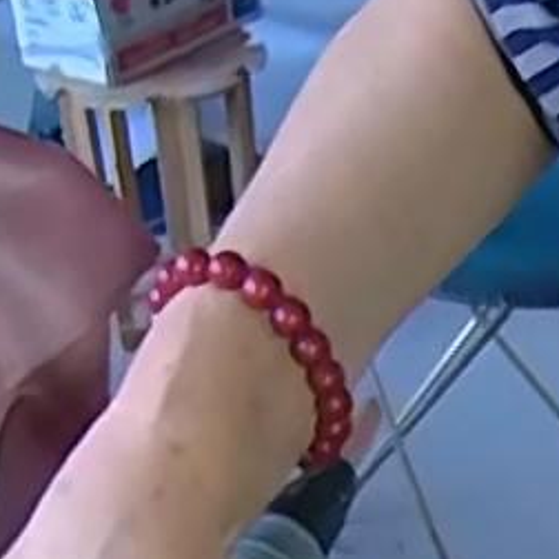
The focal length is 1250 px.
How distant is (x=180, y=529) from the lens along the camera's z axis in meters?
0.272

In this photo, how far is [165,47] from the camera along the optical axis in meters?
1.284

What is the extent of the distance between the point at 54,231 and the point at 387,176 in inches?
4.59

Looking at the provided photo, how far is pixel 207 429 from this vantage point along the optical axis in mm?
285

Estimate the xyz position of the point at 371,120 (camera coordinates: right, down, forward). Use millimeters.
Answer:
(25, -44, 344)

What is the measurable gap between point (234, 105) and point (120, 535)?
1057mm

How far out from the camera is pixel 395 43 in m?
0.356

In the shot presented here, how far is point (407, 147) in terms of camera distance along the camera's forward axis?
1.124 ft

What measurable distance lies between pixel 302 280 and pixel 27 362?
5.04 inches

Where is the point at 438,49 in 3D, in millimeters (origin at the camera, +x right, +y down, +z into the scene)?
(45, -64, 351)

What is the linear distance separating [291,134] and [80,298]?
0.094m

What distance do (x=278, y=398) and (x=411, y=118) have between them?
90mm

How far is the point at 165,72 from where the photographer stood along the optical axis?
1281 millimetres

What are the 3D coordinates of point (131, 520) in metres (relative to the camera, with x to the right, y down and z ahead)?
(-0.032, 0.052, 0.270)

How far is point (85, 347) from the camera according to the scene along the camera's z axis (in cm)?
41.0

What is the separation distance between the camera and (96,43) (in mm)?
1198

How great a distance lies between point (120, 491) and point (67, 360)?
144 millimetres

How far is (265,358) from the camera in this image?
0.305 metres
